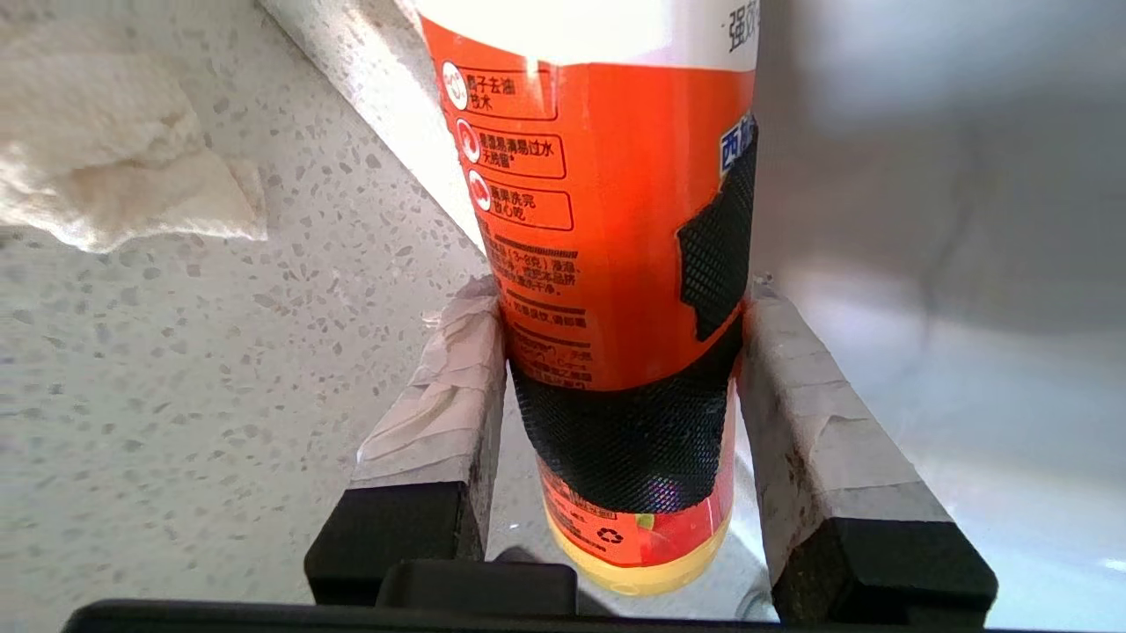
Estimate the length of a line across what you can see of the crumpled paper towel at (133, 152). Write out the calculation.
Real size ~ 4.9 cm
Edge pixels: (133, 47), (133, 238)
Size in the image = 238 - 47 = 191 px
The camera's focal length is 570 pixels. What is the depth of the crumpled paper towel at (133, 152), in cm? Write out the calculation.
Distance from the camera = focal length * real size / size in the image = 570 * 4.9 / 191 = 14.6 cm
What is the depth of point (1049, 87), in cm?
13.7
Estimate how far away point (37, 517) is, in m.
0.152
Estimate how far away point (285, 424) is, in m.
0.193
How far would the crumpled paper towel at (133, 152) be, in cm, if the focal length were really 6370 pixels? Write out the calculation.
Distance from the camera = focal length * real size / size in the image = 6370 * 4.9 / 191 = 163.4 cm
